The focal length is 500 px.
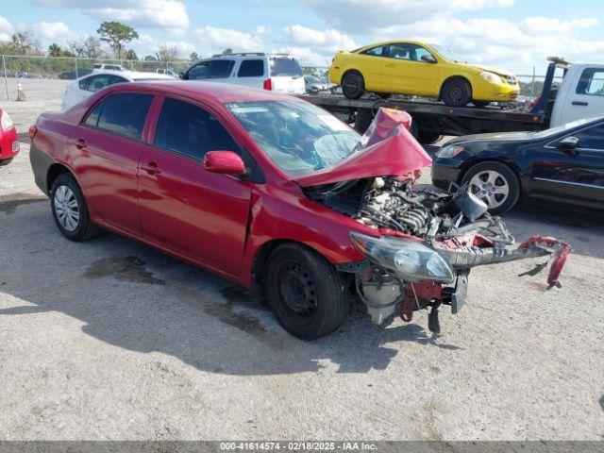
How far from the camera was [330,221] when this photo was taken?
328cm

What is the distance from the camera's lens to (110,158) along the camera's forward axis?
454 cm

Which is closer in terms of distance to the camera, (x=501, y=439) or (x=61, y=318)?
(x=501, y=439)

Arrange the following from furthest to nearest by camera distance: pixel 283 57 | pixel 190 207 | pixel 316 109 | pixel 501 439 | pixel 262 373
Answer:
1. pixel 283 57
2. pixel 316 109
3. pixel 190 207
4. pixel 262 373
5. pixel 501 439

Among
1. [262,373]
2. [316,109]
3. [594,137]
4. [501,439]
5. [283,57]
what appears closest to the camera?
[501,439]

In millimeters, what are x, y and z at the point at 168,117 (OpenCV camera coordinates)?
(-1141, -931, 4285)

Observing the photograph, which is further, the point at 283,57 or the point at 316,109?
the point at 283,57

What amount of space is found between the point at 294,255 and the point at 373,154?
86cm

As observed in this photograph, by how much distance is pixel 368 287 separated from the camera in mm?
3256

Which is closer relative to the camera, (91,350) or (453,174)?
(91,350)

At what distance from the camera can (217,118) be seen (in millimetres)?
3957

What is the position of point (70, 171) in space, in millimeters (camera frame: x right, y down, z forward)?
(-2334, -556, 5055)

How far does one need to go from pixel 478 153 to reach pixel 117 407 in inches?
226

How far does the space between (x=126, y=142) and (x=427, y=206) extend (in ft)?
8.81

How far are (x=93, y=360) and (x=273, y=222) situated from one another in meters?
1.48

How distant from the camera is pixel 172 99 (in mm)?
4309

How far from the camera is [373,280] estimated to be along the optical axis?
3232mm

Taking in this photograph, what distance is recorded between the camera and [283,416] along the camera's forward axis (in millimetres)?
2816

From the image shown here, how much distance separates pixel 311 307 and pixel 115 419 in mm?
1403

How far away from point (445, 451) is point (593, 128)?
17.4 ft

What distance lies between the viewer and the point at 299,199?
3463mm

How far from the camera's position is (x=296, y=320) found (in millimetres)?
3570

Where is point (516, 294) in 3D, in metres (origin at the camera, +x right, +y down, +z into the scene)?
(1.93, 0.61, 4.50)
